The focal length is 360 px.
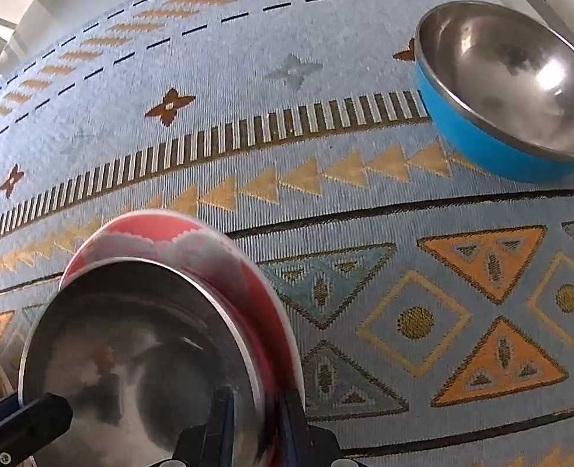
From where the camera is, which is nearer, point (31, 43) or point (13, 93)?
point (13, 93)

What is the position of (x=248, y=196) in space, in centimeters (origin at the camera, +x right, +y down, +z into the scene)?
(-2.4, -2.4, 22.5)

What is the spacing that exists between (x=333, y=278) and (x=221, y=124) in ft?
0.45

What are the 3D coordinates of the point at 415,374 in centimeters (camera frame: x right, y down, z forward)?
(6.8, 7.0, 16.8)

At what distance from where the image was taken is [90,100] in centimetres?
30.8

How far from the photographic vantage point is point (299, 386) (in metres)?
0.11

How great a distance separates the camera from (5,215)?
28.6 centimetres

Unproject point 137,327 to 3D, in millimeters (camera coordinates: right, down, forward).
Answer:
(-66, 40, 146)

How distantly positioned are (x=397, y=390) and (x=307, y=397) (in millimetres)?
48

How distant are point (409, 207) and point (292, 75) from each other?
13.4cm

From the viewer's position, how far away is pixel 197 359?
14.1 centimetres

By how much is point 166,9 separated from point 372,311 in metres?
0.38

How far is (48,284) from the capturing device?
24.0 cm

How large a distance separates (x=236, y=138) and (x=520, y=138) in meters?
0.18

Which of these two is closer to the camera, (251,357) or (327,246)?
(251,357)

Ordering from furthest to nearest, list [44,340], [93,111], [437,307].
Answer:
1. [93,111]
2. [437,307]
3. [44,340]

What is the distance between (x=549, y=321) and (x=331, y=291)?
0.427ft

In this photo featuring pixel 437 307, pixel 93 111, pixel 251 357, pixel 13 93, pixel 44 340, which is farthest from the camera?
pixel 13 93

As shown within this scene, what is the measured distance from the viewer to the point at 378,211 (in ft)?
0.67

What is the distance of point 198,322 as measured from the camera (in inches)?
5.40

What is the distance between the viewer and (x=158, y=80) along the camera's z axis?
28.9cm

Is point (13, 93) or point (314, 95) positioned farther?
point (13, 93)

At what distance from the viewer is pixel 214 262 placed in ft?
0.43
